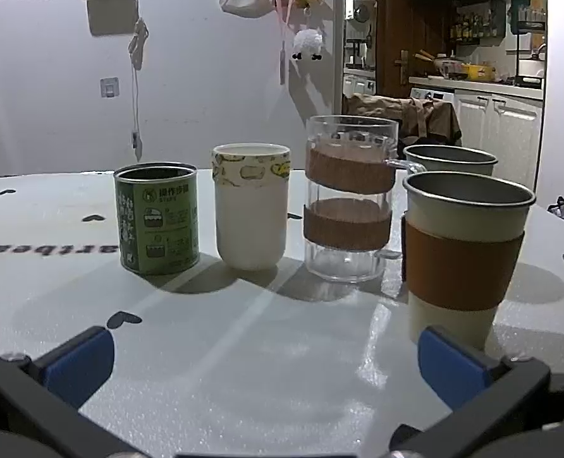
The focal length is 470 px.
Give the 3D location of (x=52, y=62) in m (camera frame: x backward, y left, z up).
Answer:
(-1.196, 0.667, 0.482)

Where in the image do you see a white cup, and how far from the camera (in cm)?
[251,213], 37.2 cm

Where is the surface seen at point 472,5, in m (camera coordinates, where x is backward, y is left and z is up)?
(-2.974, -1.410, 1.626)

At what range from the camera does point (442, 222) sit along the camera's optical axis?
0.802 ft

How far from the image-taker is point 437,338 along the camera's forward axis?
119 millimetres

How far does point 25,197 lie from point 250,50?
0.851 meters

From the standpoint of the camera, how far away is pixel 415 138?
57.52 inches

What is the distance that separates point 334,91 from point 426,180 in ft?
3.602

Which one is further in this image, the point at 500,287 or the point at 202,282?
the point at 202,282

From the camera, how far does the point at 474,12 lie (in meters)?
2.954

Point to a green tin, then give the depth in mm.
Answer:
(156, 217), 369 mm

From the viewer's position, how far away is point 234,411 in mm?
230

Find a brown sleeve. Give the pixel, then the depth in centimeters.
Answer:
[465,256], 24.5 centimeters

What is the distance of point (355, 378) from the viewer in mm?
258

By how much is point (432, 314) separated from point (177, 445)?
0.533ft

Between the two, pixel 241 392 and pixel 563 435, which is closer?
pixel 563 435

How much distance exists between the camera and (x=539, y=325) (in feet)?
1.001

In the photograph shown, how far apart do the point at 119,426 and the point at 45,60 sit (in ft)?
4.251

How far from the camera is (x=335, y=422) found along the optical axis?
0.222m

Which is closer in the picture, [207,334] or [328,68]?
[207,334]
